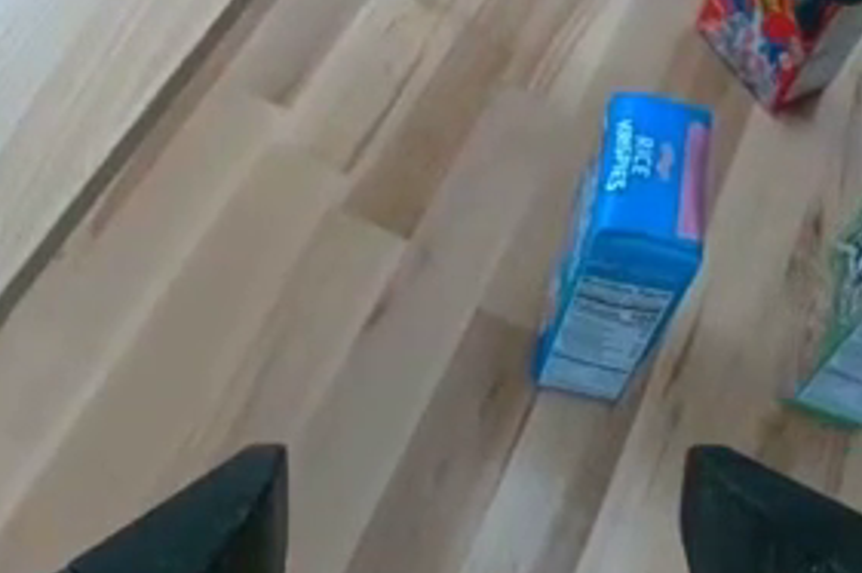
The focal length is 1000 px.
To make the centring error on the blue cereal box located at x=630, y=265 worse, should the camera be rotated right or left? Answer: left
If the blue cereal box located at x=630, y=265 were slid straight up to the top edge of the photo, would it still be in the right half? Answer: yes
